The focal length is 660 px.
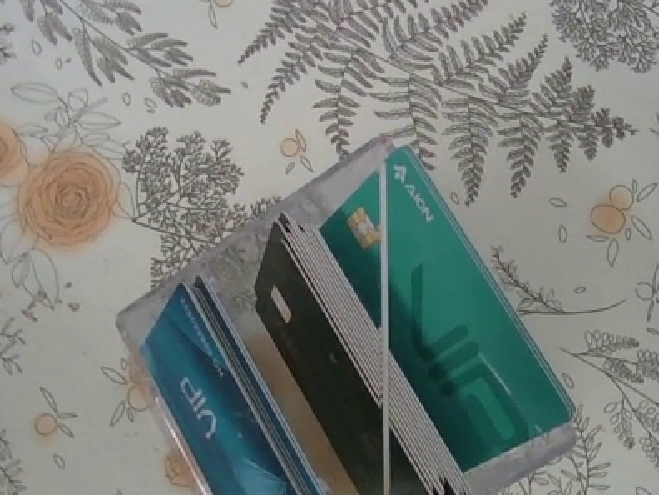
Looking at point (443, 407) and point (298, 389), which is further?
point (298, 389)

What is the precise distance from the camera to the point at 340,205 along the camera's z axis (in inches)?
7.79

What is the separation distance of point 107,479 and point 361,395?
0.121 metres

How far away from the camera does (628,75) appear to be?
254mm

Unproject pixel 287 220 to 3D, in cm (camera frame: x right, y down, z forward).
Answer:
(-1.1, -0.7, 18.6)

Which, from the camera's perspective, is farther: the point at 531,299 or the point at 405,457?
the point at 531,299

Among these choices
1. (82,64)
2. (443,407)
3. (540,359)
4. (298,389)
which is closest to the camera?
(540,359)

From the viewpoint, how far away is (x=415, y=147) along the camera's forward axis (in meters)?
0.259

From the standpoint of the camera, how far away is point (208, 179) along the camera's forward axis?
0.877ft

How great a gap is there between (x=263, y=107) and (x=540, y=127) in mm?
110

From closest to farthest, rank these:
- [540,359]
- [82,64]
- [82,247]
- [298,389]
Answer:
1. [540,359]
2. [298,389]
3. [82,247]
4. [82,64]

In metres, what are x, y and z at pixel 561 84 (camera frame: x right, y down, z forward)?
(0.092, -0.064, 0.257)

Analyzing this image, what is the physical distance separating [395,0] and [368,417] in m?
0.178

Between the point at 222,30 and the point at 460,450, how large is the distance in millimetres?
196

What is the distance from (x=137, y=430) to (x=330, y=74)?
0.517 ft

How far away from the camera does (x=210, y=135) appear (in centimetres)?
27.2

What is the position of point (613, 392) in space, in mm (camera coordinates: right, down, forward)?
(102, 52, 225)

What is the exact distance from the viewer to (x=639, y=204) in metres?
0.241

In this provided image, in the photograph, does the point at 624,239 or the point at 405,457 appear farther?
the point at 624,239

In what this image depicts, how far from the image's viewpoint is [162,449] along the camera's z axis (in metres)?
0.242

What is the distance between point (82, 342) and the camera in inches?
10.13

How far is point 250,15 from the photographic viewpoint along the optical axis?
0.929 ft

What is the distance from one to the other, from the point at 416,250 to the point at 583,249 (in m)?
0.090
